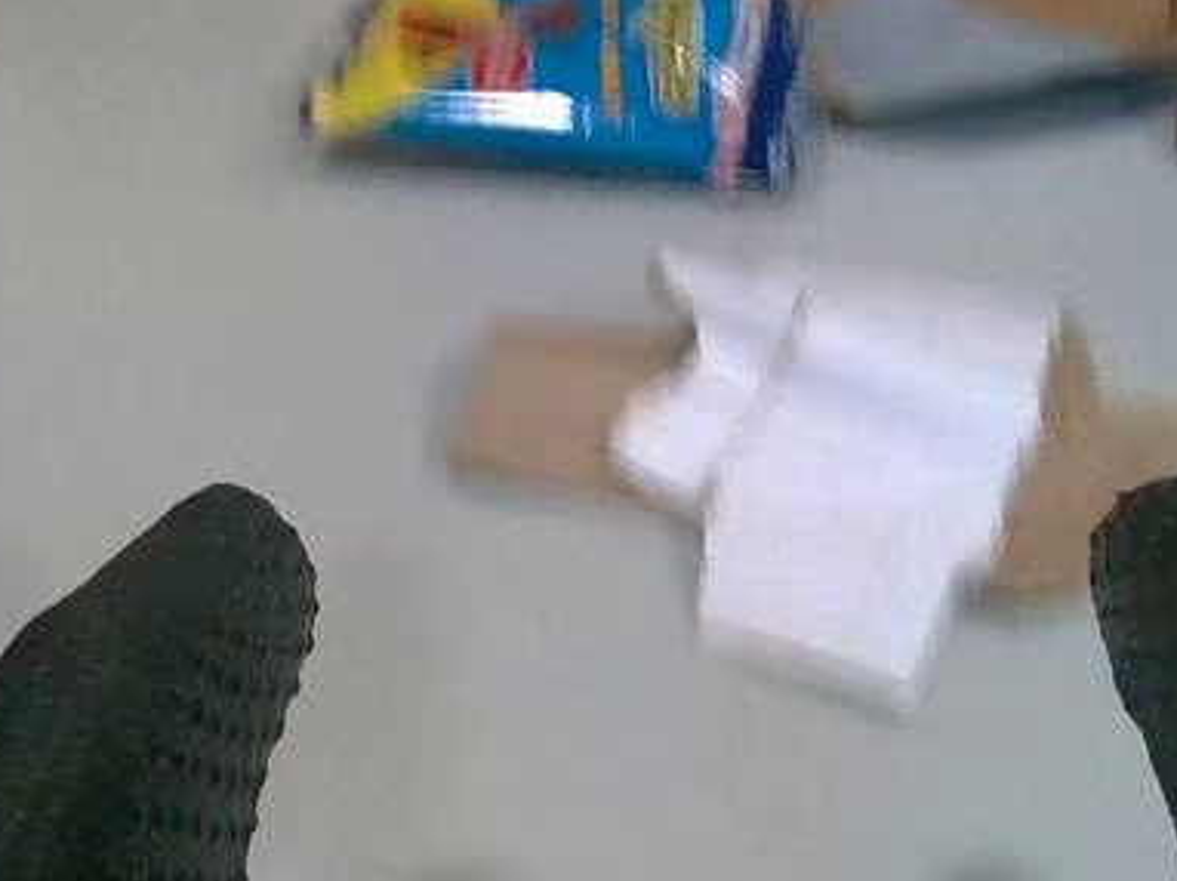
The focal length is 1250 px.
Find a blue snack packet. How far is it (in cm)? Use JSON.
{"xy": [645, 60], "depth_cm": 36.0}
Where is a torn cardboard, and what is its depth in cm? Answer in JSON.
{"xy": [556, 377], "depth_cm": 28.4}
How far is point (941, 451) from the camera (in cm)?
26.1
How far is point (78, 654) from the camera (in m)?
0.072
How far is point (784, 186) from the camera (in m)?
0.367
